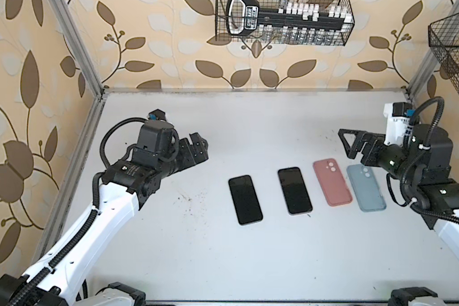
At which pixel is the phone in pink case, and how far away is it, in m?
(297, 200), 0.947 m
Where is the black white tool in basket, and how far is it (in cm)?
(244, 15), 85.2 cm
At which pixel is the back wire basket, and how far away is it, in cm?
(278, 5), 82.2 cm
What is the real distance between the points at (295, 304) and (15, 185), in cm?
76.4
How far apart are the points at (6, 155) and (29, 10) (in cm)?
39.2
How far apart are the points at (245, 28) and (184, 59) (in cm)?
34.5
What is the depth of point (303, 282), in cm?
81.3
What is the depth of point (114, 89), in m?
1.261
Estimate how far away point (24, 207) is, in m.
0.857
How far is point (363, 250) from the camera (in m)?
0.925
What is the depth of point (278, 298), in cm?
79.5
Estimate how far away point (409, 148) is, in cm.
60.3
